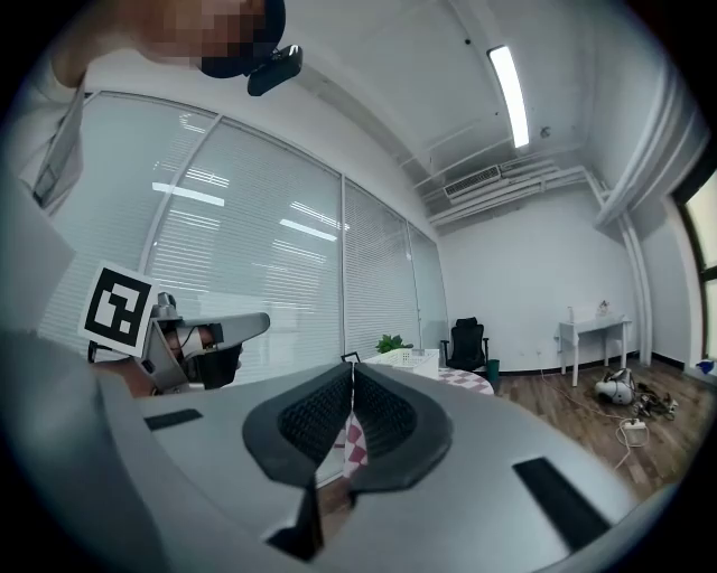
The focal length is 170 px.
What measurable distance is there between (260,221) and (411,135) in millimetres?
2353

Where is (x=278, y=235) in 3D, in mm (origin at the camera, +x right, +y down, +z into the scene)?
(-479, -286, 936)

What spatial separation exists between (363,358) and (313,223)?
1.030 metres

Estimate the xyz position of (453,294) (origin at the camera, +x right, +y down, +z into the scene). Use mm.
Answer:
(1691, 205, 2814)

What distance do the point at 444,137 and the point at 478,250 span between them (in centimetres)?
192.4

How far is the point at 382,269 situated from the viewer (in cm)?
156.7

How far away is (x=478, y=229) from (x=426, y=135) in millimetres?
1826

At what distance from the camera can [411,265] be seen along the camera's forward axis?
201.6 centimetres

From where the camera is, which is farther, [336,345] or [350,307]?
[350,307]

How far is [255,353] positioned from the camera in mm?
732

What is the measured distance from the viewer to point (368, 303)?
1324 millimetres

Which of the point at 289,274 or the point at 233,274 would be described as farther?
the point at 289,274

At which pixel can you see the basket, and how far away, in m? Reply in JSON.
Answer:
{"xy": [406, 359], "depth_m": 0.942}

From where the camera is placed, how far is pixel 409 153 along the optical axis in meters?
2.275

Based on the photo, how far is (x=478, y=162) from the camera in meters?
2.156

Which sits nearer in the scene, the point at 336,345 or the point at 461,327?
the point at 336,345

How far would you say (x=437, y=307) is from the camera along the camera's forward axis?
2.384 m

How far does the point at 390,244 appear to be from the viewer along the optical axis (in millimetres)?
1761
